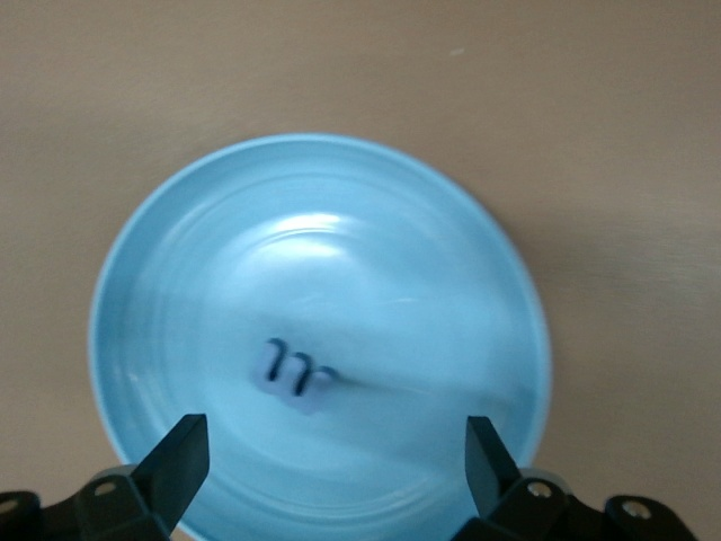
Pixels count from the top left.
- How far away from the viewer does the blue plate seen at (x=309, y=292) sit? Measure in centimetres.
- 20.0 centimetres
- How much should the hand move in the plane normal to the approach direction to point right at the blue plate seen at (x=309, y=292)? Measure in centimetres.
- 1.5 centimetres left, 5.1 centimetres up
